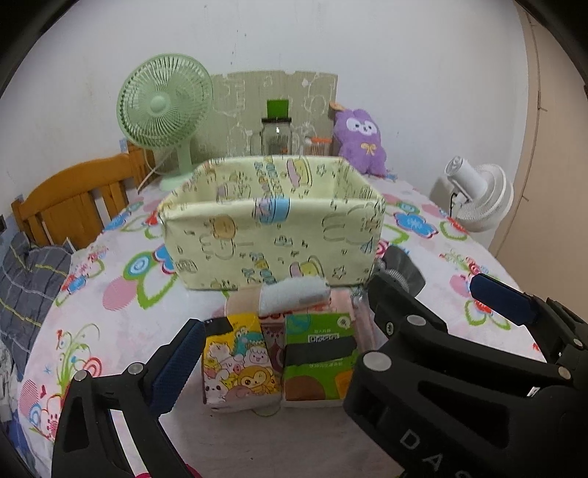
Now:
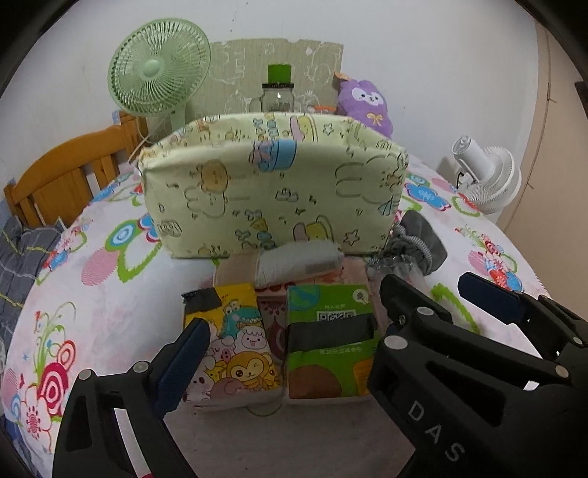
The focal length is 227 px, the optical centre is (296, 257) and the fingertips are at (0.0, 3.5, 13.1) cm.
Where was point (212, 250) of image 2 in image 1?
[223, 284]
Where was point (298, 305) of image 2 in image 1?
[293, 330]
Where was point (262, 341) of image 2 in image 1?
[265, 357]
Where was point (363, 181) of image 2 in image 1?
[346, 227]
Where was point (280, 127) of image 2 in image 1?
[278, 169]
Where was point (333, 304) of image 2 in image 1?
[321, 329]
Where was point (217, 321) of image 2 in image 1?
[230, 342]
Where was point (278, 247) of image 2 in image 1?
[277, 282]
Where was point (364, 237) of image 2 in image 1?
[350, 272]
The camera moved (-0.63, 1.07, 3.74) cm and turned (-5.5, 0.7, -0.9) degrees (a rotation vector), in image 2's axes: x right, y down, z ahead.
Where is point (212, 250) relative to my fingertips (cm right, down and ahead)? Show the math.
Match in image 1: (223, 284)
Lens distortion: too large to triangulate
Depth ≈ 18.0 cm
Right of the camera ≈ -6.9 cm
Down from the camera ≈ -0.5 cm
From the fingertips = (right, down, depth) - fingertips = (-6.9, -0.5, 18.0) - (0.0, 3.5, 13.1) = (-6.9, -4.0, 4.9) cm
Is that point where the fingertips would close? no
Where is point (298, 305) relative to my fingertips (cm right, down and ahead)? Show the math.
Match in image 1: (293, 330)
Lens distortion: small
Without the rotation = (293, 330) rotated by (5.5, -0.7, 0.9) degrees = (289, 307)
Disparity in x = 289 - 298 = -9 px, too small to triangulate
Depth ≈ 13.3 cm
Right of the camera = (x - centre x) × depth / focal length = (298 - 296) × 13.3 / 227 = 0.1 cm
Down from the camera = (y - centre y) × depth / focal length = (305 - 257) × 13.3 / 227 = 2.8 cm
From the fingertips = (right, down, depth) - fingertips = (0.1, 2.8, 13.3) - (0.0, 3.5, 13.1) = (0.1, -0.7, 0.2) cm
Is that point where the fingertips would close? yes
